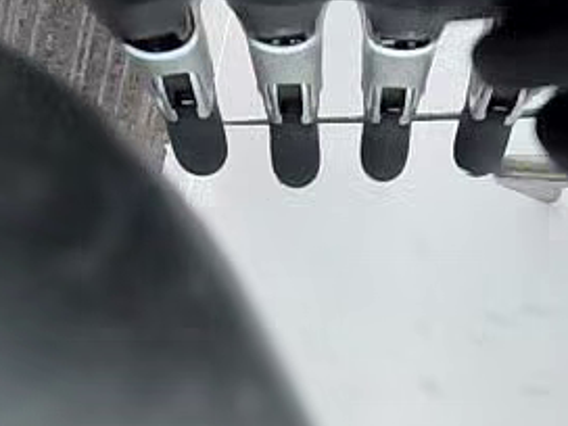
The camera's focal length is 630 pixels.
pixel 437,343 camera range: 28.7 centimeters
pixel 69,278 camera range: 6.6 centimeters
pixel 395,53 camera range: 13.7 centimeters
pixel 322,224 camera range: 39.1 centimeters
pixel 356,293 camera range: 35.0 centimeters
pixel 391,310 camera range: 32.0 centimeters
